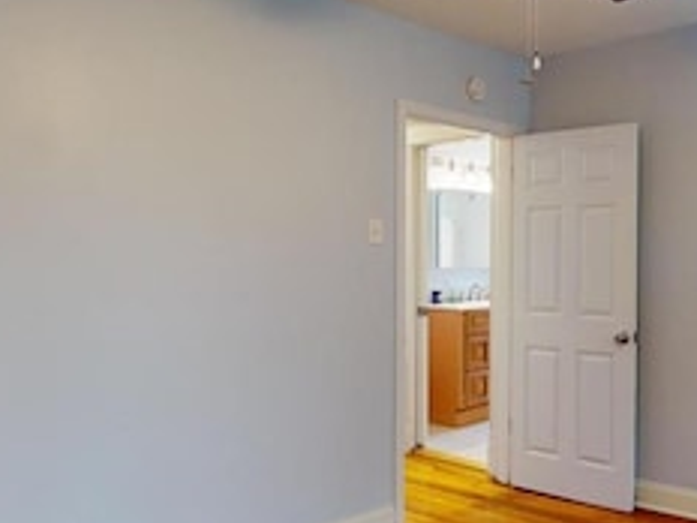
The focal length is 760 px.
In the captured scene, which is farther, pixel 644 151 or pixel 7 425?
pixel 644 151

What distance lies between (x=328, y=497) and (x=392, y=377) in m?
0.56

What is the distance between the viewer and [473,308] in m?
5.54

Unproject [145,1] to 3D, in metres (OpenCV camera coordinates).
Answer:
(-0.63, -0.90, 2.94)

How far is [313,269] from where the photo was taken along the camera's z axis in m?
3.33

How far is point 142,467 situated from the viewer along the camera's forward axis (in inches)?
116

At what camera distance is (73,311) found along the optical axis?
9.25ft

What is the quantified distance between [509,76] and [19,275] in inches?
97.6

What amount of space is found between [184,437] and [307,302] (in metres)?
0.68

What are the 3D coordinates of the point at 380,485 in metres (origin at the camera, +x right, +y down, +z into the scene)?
(0.18, 1.00, 3.50)

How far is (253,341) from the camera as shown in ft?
10.5

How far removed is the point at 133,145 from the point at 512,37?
187 cm

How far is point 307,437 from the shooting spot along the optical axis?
3.32 meters

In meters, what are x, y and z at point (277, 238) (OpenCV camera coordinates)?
(-0.23, -0.09, 3.24)

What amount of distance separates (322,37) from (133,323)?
1359 mm

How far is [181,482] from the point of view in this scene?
9.91ft

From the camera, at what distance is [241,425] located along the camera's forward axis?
3.16m

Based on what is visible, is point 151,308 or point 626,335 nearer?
point 151,308

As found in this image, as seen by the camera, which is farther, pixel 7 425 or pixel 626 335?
pixel 626 335

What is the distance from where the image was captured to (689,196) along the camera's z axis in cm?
333

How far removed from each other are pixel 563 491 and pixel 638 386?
2.28ft
